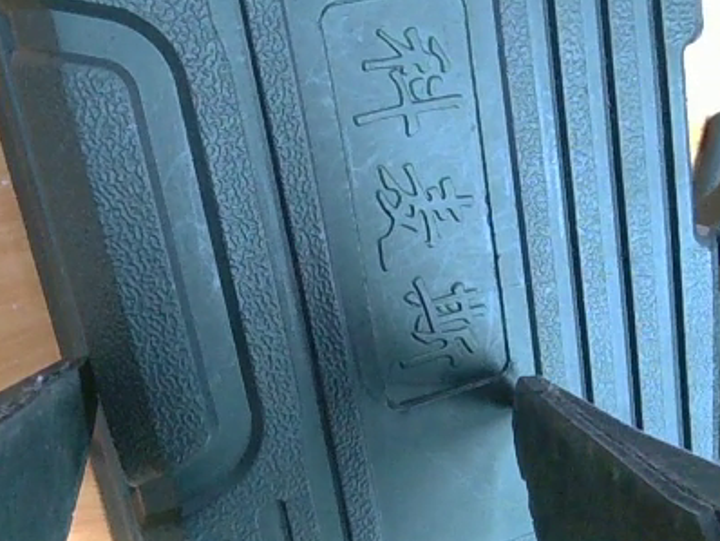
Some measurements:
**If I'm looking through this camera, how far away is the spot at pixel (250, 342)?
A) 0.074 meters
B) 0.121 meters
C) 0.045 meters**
B

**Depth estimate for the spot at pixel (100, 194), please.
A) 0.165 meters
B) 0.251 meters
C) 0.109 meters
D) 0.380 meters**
C

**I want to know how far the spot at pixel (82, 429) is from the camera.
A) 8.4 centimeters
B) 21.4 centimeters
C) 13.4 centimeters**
C

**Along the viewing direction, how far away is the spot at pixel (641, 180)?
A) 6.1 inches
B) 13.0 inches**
A

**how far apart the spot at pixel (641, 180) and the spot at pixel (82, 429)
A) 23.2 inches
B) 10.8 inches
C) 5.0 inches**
C

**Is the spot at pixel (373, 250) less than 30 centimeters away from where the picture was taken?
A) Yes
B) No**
A

